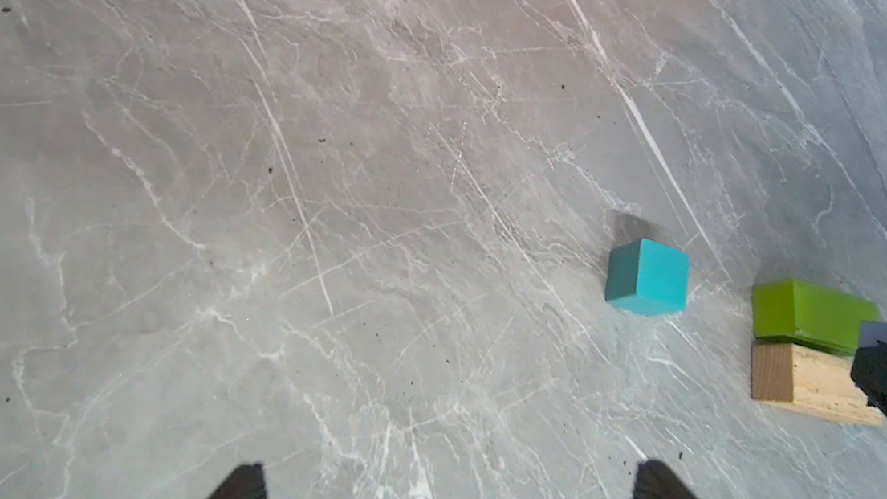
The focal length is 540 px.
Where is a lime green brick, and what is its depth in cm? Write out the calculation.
Position in the image: (805, 313)
Opposite edges: (808, 346), (819, 286)
Apparent size = √((819 - 808)² + (346 - 286)²) = 61 px
Actual size ≈ 3.3 cm
Distance from the camera = focal length · actual size / apparent size = 540 · 3.3 / 61 = 29.2 cm
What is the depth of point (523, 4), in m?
0.347
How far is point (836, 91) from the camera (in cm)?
40.5
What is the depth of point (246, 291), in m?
0.255
